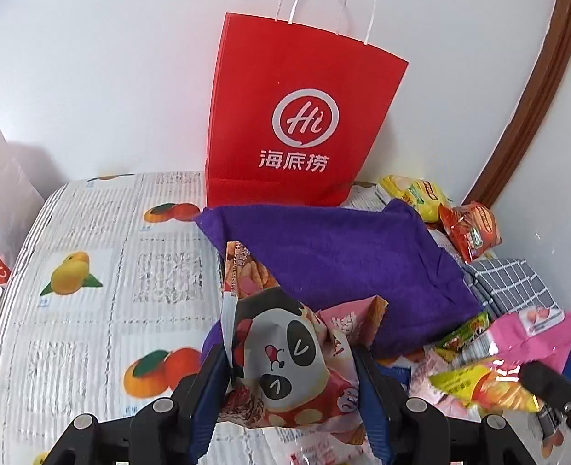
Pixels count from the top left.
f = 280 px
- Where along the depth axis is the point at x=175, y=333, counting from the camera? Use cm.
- roughly 24.7 cm
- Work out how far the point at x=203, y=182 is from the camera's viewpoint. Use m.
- roughly 0.459 m
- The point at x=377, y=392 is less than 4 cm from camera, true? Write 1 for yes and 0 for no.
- 0
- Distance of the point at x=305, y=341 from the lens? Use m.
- roughly 0.089 m
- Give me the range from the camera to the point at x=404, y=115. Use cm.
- roughly 49.5 cm
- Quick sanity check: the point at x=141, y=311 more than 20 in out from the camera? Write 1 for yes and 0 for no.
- 0
